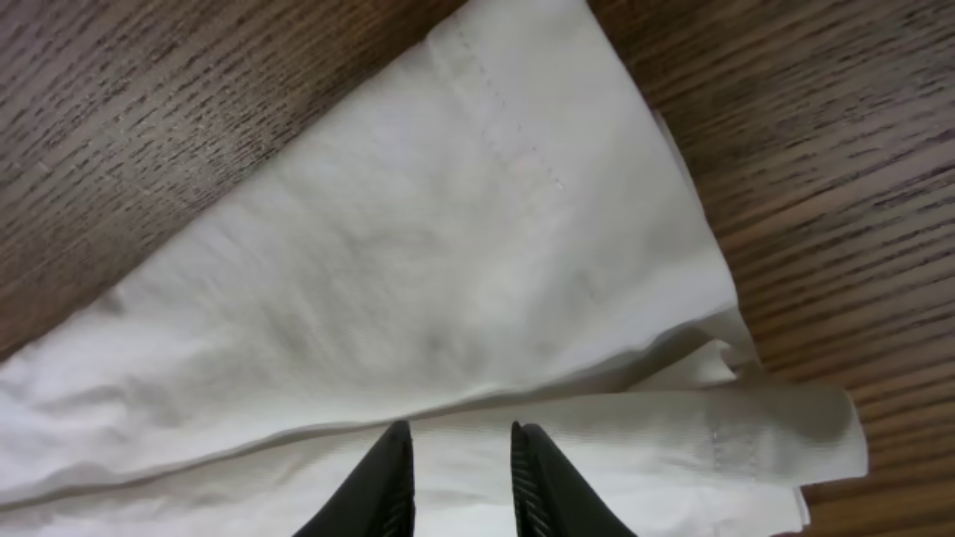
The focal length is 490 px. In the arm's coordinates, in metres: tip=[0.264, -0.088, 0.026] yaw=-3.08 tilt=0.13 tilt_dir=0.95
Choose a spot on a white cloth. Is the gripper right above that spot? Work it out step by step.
White cloth: pixel (463, 258)
Where the gripper would land: (484, 338)
Gap right in the picture ≈ -0.006 m
Gap up in the picture ≈ 0.022 m
Picture right, in the arm's axes = (cos(yaw), sin(yaw)) = (cos(-3.08), sin(-3.08)) = (-0.998, -0.062)
Picture up, in the arm's axes = (-sin(yaw), cos(yaw)) = (0.062, -0.998)
Move = gap right × picture right + gap up × picture up = -0.006 × (-0.998, -0.062) + 0.022 × (0.062, -0.998) = (0.007, -0.022) m
Target = tip + move = (0.264, -0.088) + (0.007, -0.022) = (0.271, -0.110) m
Length of the move = √(0.007² + (-0.022)²) = 0.023 m
Lined up (within 0.02 m)? 0.023 ≥ 0.02, so no
